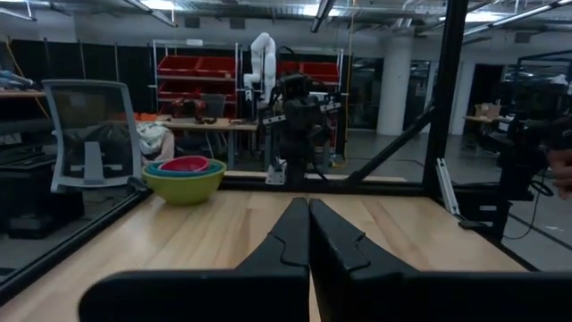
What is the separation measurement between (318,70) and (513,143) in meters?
3.749

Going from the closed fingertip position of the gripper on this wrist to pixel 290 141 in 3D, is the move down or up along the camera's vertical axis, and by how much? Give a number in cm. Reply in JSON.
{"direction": "up", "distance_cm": 7.5}

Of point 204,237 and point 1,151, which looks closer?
point 204,237

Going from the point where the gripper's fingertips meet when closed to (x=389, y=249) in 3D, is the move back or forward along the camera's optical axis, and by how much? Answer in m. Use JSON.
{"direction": "forward", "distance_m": 0.404}

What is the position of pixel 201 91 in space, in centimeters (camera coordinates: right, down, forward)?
(-109.4, -90.8, 364.0)

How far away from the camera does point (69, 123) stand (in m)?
1.737

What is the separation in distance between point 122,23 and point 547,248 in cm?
595.9

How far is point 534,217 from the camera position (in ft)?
8.969

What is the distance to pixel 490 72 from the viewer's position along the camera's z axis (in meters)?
4.916

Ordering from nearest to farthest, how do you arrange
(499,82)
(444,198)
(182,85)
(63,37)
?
(444,198)
(182,85)
(63,37)
(499,82)

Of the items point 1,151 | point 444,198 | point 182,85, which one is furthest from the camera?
point 182,85

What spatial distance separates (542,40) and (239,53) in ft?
16.498

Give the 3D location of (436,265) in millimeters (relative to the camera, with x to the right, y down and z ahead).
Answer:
(241, 165, 467)

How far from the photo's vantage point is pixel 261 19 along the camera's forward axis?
15.798 feet

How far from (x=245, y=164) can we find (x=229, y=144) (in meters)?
0.553

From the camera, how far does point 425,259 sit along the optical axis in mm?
481

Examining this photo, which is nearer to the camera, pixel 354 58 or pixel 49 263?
pixel 49 263

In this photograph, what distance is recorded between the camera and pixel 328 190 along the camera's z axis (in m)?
0.791

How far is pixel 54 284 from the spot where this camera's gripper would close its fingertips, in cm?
46.1

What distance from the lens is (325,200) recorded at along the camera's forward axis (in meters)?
0.740

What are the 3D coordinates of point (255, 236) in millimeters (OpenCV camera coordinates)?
(-62, 137, 544)

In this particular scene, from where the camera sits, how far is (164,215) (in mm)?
624

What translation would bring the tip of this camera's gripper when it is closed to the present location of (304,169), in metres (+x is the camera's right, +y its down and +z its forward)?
(0.033, -0.004, 0.669)

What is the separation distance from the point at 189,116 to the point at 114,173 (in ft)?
4.179

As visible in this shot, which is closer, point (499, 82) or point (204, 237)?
point (204, 237)

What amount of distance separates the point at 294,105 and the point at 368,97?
4842 mm

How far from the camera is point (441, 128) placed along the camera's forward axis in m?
0.748
